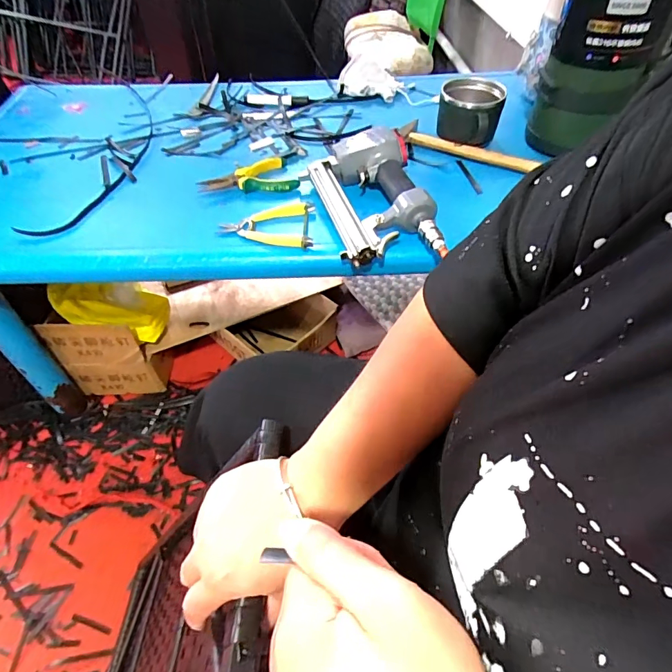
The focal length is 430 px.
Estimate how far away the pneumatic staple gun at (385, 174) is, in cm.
59.6
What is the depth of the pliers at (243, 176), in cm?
68.1
